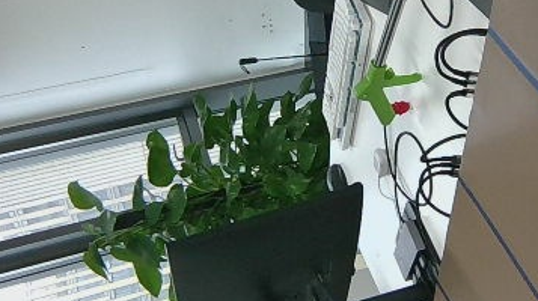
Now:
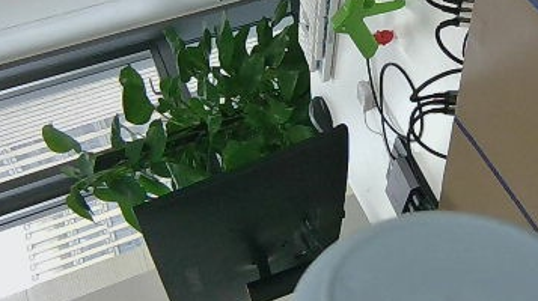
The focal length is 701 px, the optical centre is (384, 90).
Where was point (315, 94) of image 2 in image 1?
[334, 161]
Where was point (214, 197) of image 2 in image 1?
[239, 241]
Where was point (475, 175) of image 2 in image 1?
[474, 230]
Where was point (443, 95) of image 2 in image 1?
[450, 159]
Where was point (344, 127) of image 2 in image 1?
[359, 185]
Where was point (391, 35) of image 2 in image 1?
[407, 106]
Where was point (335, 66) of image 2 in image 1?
[354, 134]
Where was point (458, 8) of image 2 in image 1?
[466, 80]
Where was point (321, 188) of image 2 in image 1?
[335, 242]
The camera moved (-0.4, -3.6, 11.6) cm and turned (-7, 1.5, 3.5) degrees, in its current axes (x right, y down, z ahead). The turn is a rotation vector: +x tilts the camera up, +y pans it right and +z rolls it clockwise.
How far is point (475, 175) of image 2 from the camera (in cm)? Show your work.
Match in image 1: (474, 230)
Lens distortion: small
Without the rotation = (474, 230) rotated by (7, -1.5, -3.5) degrees = (460, 137)
Parallax in y = 137 - 175 = -38 px
Pixels from centre = 137 - 90 = 47 px
Depth = (focal length · move down - pixels from centre · move ahead) / parallax = (701 · (-3.6) - 47 · 11.6) / (-38) = (-2523.6 - 545.2) / (-38) = -3068.8 / (-38) = 80.8 cm
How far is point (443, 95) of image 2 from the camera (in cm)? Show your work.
Match in image 1: (450, 159)
Lens distortion: small
Without the rotation = (450, 159) rotated by (7, -1.5, -3.5) degrees = (433, 70)
Parallax in y = 70 - 95 = -25 px
Pixels from centre = 70 - 90 = -20 px
Depth = (focal length · move down - pixels from centre · move ahead) / parallax = (701 · (-3.6) - (-20) · 11.6) / (-25) = (-2523.6 - (-232)) / (-25) = -2291.6 / (-25) = 91.7 cm
